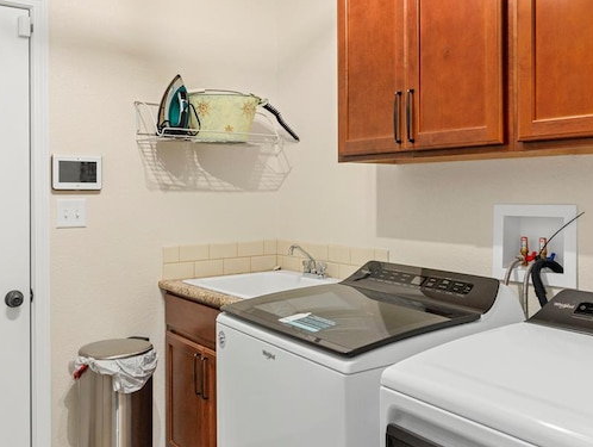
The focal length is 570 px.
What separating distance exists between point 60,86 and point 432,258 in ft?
5.65

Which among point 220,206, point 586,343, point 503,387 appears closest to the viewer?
point 503,387

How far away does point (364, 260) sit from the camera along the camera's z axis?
2.55 metres

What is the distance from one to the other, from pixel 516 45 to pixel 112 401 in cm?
196

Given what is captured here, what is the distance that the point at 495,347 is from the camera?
1288 millimetres

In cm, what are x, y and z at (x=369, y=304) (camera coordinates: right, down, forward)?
(23, 25, 180)

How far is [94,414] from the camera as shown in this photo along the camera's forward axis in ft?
7.68

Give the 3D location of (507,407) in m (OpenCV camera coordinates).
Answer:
(0.37, 0.32, 1.00)

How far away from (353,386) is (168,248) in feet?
5.20

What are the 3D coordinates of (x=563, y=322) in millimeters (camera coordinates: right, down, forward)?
(700, 258, 1487)

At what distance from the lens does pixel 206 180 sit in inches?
113

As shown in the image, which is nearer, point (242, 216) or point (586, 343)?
point (586, 343)

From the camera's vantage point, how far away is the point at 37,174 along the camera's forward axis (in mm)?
2414

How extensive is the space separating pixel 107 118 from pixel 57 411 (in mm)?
1291

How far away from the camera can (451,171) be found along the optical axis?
2.16 meters

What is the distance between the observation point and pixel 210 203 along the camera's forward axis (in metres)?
2.89

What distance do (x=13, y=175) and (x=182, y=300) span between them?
0.87 metres

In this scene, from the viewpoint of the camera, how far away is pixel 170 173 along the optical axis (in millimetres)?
2764

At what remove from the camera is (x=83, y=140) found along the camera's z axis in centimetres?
252

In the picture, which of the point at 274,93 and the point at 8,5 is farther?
the point at 274,93

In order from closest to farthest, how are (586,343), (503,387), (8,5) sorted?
(503,387), (586,343), (8,5)

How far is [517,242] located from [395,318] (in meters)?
0.64
